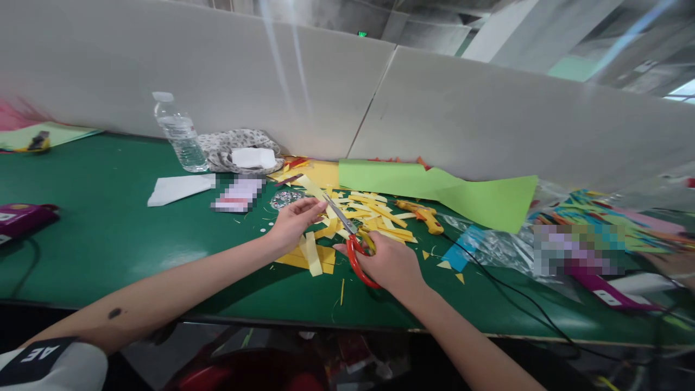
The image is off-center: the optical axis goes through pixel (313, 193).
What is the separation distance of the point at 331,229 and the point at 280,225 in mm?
129

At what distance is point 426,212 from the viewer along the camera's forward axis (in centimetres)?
43.4

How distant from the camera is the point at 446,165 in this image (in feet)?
2.10

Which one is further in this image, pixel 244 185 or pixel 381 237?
pixel 244 185

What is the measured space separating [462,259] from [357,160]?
0.47 meters

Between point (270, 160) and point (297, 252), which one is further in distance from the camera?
point (270, 160)

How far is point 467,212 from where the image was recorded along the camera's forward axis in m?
0.48

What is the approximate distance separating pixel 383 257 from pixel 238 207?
0.28 meters

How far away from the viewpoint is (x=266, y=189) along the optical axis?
1.459 ft

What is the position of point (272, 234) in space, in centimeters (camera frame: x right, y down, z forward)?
(-5.8, 7.7, 24.3)

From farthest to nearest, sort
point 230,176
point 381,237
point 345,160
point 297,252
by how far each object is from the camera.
point 345,160 > point 230,176 > point 297,252 > point 381,237

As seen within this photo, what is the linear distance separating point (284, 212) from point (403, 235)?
0.27 meters

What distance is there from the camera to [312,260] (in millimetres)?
284

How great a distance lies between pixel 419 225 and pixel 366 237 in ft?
0.71

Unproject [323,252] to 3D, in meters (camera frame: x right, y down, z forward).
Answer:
(0.019, 0.139, 0.308)

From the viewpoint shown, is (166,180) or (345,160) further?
(345,160)

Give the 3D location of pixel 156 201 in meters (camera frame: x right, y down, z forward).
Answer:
(-0.330, 0.021, 0.359)

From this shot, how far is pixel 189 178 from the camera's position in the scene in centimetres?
43.6

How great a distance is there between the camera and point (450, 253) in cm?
35.4

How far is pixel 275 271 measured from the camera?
27.4cm

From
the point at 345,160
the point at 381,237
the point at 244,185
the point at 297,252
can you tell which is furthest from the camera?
the point at 345,160

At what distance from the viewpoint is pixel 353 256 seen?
239 mm

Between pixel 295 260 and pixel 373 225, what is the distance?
195 mm
